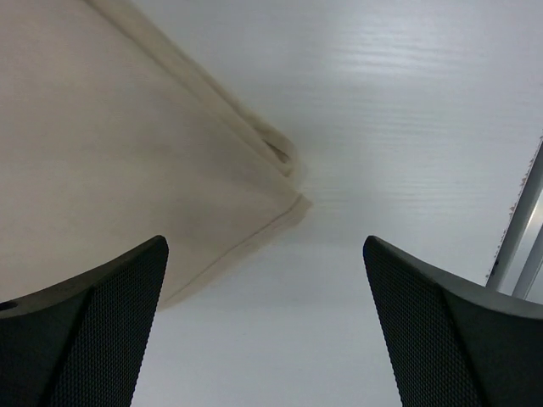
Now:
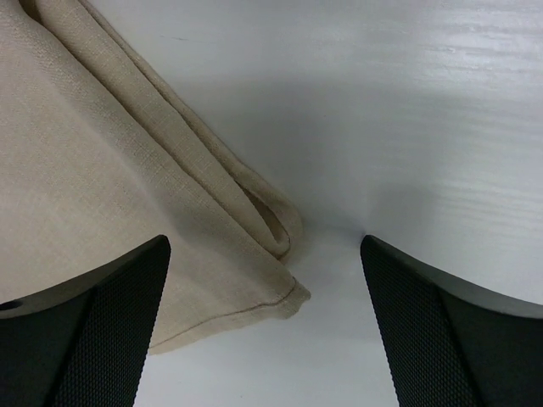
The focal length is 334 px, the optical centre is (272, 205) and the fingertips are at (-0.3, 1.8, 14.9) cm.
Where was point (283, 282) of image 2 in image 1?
[291, 193]
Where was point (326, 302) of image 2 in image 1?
[322, 214]
